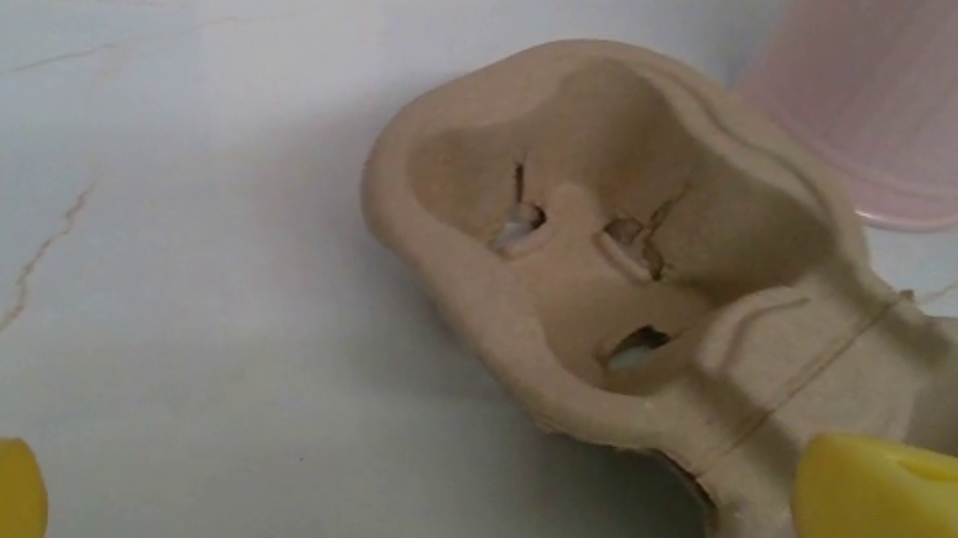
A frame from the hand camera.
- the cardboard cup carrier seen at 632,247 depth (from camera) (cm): 21.8
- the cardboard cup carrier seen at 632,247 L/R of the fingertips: right
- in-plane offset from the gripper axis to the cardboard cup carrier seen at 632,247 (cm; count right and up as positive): (6.4, -3.5)
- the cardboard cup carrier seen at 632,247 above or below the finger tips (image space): above
